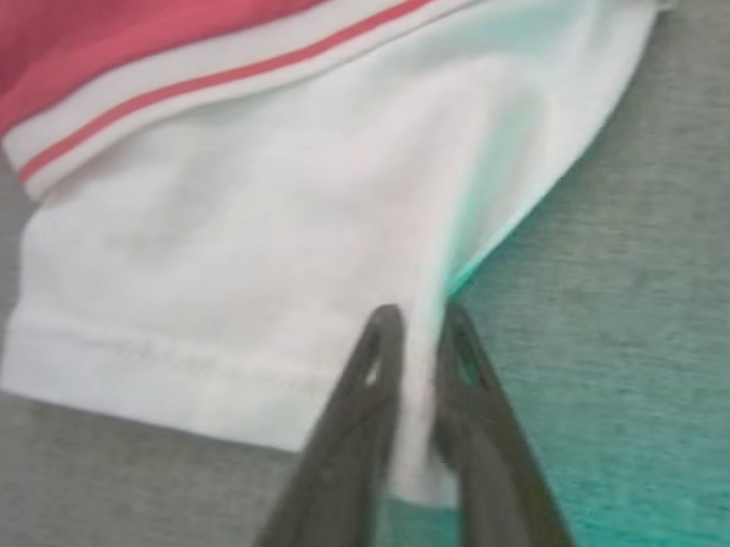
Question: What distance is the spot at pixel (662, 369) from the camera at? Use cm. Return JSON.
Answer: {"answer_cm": 9.1}

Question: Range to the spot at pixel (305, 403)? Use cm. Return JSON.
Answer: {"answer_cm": 10.2}

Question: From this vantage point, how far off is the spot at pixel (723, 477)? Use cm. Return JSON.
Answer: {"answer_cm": 8.3}

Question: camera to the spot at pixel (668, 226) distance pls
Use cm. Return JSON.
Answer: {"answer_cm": 10.0}

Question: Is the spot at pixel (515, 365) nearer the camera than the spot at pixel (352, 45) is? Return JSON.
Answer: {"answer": true}

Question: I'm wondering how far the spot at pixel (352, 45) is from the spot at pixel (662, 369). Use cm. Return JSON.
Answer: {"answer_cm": 10.0}

